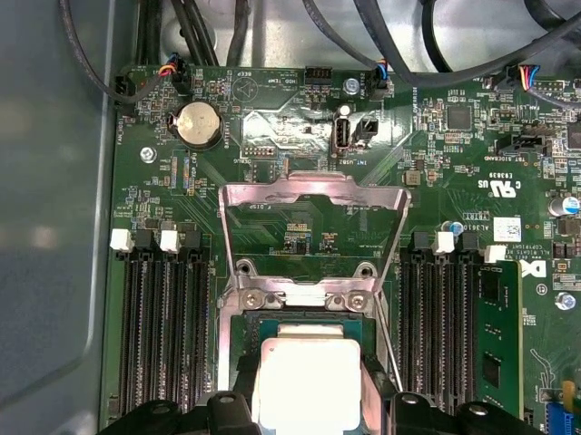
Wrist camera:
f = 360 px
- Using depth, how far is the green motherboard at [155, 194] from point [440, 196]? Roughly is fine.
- Around 0.13 m, point to point.
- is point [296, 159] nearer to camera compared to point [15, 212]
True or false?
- False.
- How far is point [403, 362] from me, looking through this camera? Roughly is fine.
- It's about 0.16 m away.
